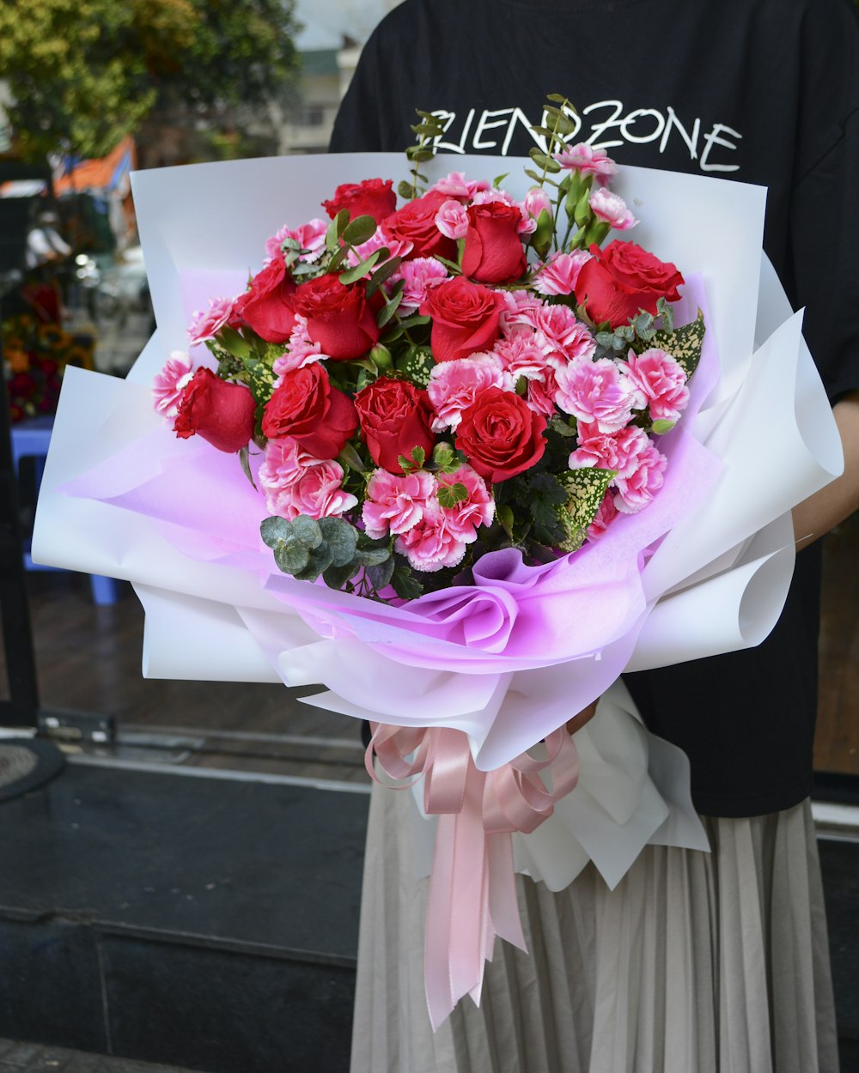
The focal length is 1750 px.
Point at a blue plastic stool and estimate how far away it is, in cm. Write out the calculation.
Pixel: (38, 451)
Opposite edges: (21, 421), (98, 603)
Apparent size = sqrt((98 - 21)^2 + (603 - 421)^2) = 198 px
Physical size: about 38.0 cm
Distance from the camera = focal length * physical size / apparent size = 1750 * 38.0 / 198 = 335.9 cm
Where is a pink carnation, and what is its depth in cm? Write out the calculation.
Pixel: (301, 483)
Opposite edges: (263, 462), (349, 510)
Apparent size = sqrt((349 - 263)^2 + (510 - 462)^2) = 98 px
Physical size: about 7.0 cm
Distance from the camera = focal length * physical size / apparent size = 1750 * 7.0 / 98 = 125.0 cm
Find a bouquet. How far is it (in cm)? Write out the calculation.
Pixel: (453, 483)
Opposite edges: (183, 174), (698, 844)
Apparent size = sqrt((698 - 183)^2 + (844 - 174)^2) = 845 px
Physical size: about 60.3 cm
Distance from the camera = focal length * physical size / apparent size = 1750 * 60.3 / 845 = 124.9 cm
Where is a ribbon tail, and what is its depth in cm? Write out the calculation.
Pixel: (456, 906)
Opposite edges: (435, 1029), (472, 767)
Apparent size = sqrt((472 - 435)^2 + (1029 - 767)^2) = 265 px
Physical size: about 20.9 cm
Distance from the camera = focal length * physical size / apparent size = 1750 * 20.9 / 265 = 138.0 cm
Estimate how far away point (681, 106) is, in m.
1.466
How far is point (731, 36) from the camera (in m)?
1.459
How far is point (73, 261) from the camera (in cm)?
339.7
